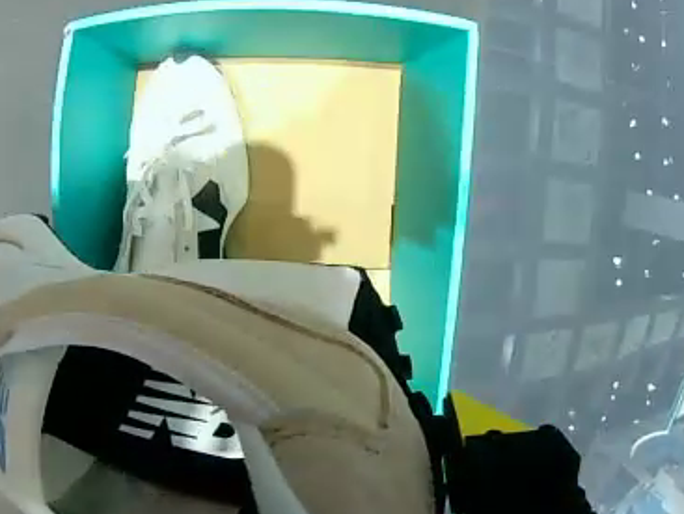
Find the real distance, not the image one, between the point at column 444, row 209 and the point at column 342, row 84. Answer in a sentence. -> The point at column 342, row 84 lies at a distance from the point at column 444, row 209 of about 17.1 centimetres.
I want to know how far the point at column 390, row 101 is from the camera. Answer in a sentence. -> Relative to the camera, the point at column 390, row 101 sits at a depth of 36.9 centimetres.
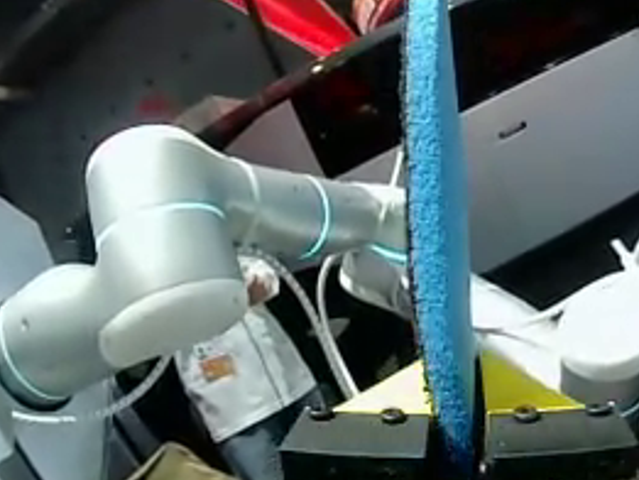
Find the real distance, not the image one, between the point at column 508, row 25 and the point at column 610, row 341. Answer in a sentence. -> The point at column 610, row 341 lies at a distance from the point at column 508, row 25 of about 246.3 centimetres.
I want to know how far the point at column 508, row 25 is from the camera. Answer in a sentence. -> Relative to the camera, the point at column 508, row 25 sits at a depth of 242.0 centimetres.
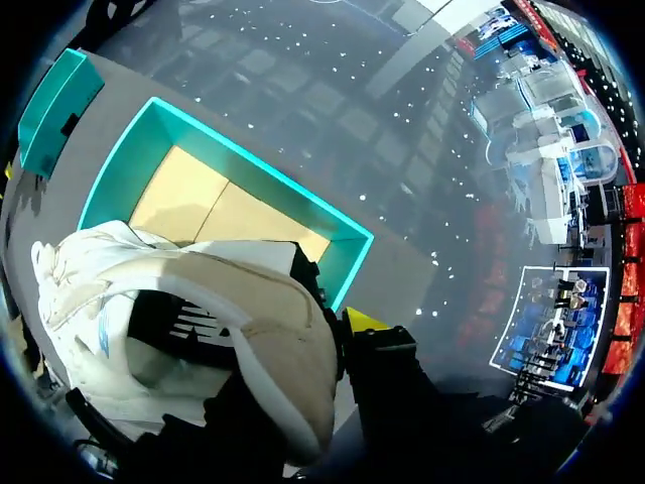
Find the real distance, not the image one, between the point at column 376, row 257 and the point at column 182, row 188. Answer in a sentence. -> The point at column 182, row 188 lies at a distance from the point at column 376, row 257 of about 39.5 centimetres.
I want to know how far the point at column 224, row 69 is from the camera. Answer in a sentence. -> Relative to the camera, the point at column 224, row 69 sits at a depth of 33.2 centimetres.
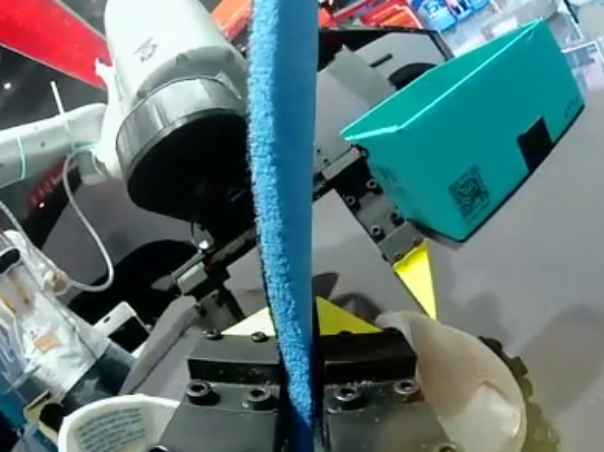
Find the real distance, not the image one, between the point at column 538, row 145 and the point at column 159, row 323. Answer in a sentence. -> The point at column 159, row 323 lies at a distance from the point at column 538, row 145 of about 90.8 centimetres.
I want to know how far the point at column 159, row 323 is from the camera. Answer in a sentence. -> Relative to the camera, the point at column 159, row 323 sits at a depth of 81.0 centimetres.
